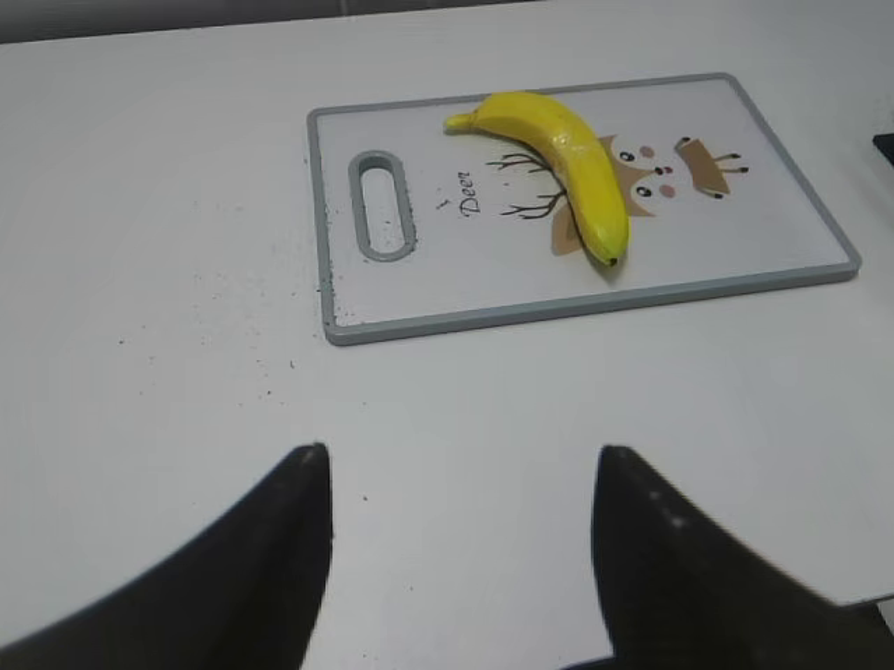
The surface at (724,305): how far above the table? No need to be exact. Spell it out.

zero inches

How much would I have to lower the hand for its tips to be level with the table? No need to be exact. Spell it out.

ten inches

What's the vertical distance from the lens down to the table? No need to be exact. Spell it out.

fourteen inches

